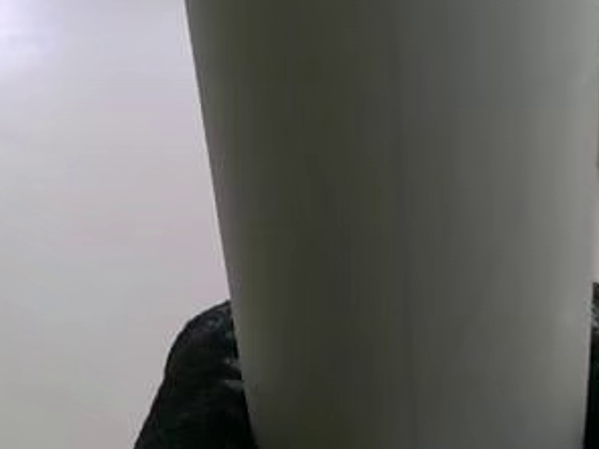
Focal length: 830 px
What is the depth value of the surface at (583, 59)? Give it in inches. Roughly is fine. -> 2 in
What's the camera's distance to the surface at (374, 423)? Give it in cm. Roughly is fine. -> 6 cm
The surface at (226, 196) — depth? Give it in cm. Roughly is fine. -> 6 cm
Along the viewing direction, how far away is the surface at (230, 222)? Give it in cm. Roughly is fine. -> 6 cm
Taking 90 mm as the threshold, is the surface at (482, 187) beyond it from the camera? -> nope
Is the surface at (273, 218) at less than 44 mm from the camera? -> nope
